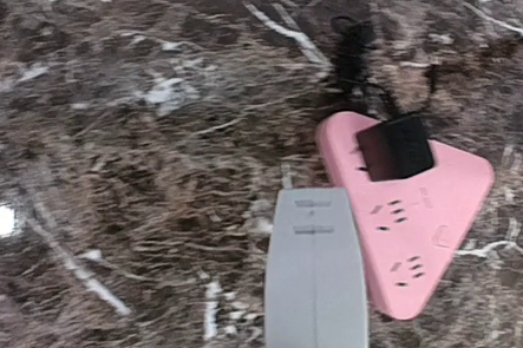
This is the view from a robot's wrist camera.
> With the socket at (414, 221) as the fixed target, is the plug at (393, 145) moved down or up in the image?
Down
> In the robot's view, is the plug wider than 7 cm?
Nope
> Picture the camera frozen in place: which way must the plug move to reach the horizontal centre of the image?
Left
